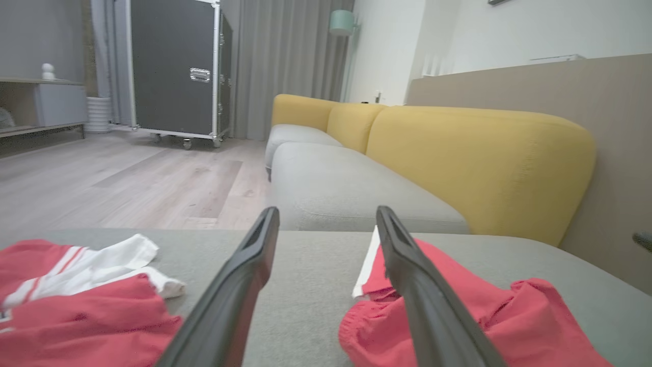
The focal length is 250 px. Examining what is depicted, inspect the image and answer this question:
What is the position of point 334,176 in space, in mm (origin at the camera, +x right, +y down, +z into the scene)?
(29, -64, 857)

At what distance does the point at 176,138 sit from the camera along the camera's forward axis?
8.854 feet

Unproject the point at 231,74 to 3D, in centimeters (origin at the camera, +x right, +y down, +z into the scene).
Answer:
(-117.0, -149.4, 304.7)

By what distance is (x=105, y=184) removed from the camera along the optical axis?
1347 mm

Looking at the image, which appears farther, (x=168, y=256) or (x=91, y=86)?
(x=91, y=86)

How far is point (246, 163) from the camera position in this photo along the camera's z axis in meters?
2.222

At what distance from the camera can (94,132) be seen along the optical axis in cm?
242.1

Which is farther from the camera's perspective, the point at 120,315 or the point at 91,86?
the point at 91,86

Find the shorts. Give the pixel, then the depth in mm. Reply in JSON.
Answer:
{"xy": [509, 315], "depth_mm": 247}

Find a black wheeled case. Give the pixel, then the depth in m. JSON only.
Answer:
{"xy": [178, 71], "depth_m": 2.107}

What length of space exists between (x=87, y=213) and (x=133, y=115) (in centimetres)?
147.7

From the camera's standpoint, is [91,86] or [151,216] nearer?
[151,216]

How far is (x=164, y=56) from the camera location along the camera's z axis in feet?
6.707

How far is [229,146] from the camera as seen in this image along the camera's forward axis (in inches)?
111.11

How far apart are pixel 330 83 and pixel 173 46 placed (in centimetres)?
198.0

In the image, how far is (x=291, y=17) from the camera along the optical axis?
3.089 metres

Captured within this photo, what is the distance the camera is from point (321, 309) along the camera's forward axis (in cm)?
26.2

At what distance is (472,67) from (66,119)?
10.067ft

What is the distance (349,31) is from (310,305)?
3270mm
